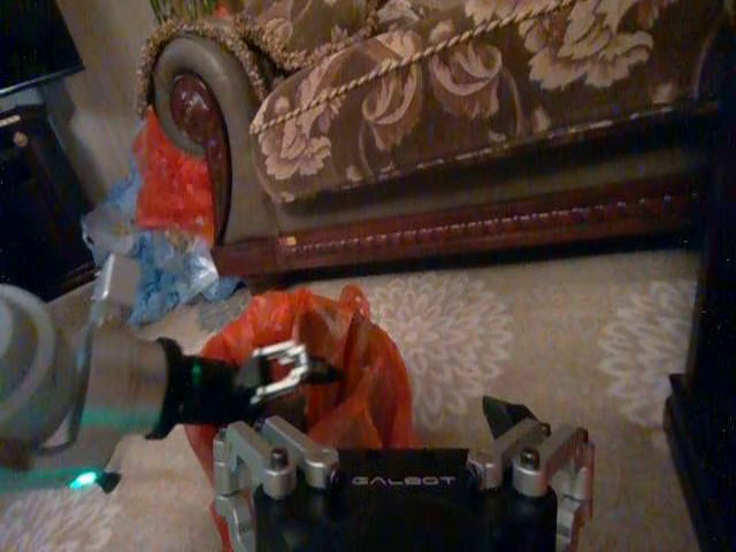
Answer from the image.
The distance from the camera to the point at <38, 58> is 1.87 meters.
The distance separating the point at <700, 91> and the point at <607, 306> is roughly 0.32 meters.
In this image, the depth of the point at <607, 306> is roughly 0.78 meters.
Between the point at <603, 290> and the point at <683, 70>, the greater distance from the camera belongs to the point at <603, 290>.
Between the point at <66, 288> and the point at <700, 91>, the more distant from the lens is the point at <66, 288>.
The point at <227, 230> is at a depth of 1.14 meters.
